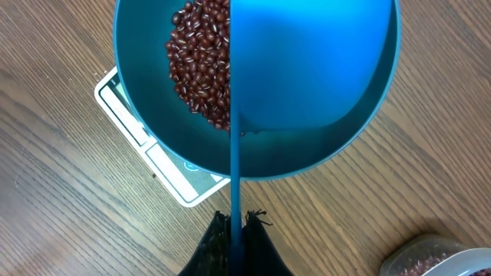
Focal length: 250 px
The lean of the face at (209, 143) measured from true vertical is 15 deg.
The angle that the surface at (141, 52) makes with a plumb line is 13 deg.
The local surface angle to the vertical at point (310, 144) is 13 deg.
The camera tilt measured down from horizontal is 83 deg.
